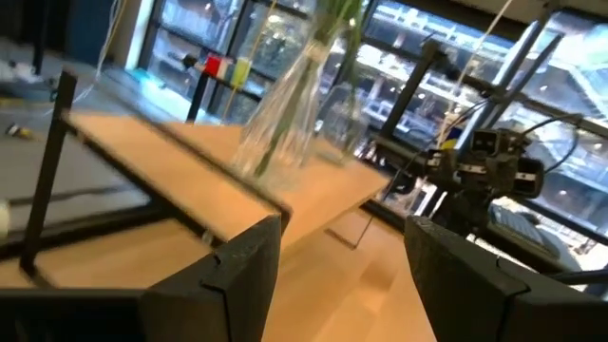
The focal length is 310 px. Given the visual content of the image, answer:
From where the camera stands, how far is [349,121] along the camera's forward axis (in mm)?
432

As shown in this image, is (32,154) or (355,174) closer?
(355,174)

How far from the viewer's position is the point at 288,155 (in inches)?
10.83

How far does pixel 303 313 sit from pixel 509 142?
477mm

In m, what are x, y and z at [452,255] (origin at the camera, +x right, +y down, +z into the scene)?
(0.034, 0.019, 0.072)

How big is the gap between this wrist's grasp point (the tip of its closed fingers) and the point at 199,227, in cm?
10.5

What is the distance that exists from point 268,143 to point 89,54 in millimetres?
4017

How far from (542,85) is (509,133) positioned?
3072mm

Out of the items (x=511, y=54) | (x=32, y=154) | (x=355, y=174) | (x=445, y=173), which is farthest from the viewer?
(x=511, y=54)

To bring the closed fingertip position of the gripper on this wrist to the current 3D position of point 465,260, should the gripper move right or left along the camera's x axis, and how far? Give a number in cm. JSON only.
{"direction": "right", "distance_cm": 2.5}

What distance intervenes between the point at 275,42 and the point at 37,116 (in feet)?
7.28

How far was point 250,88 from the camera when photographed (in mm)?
2226

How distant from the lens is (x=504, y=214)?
119.1cm

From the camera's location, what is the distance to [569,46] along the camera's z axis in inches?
109.09

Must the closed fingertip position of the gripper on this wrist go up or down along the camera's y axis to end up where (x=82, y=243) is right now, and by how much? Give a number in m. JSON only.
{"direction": "down", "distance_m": 0.053}

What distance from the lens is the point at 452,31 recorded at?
2.93m

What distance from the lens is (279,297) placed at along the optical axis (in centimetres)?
36.9

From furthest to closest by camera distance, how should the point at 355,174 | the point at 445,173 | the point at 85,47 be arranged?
the point at 85,47
the point at 445,173
the point at 355,174

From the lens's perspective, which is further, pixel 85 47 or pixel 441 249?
pixel 85 47

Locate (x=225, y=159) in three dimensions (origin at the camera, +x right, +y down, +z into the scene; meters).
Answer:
(-0.075, -0.013, 0.284)

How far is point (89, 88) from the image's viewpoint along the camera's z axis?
294.9 cm

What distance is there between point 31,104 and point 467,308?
10.254 ft

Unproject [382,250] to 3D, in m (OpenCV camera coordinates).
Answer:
(0.154, 0.156, 0.624)

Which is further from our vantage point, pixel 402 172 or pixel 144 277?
pixel 402 172

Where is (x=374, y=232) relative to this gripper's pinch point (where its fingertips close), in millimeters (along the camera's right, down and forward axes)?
(143, 113, 583)

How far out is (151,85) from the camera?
3598 mm

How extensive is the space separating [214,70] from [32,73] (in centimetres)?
152.6
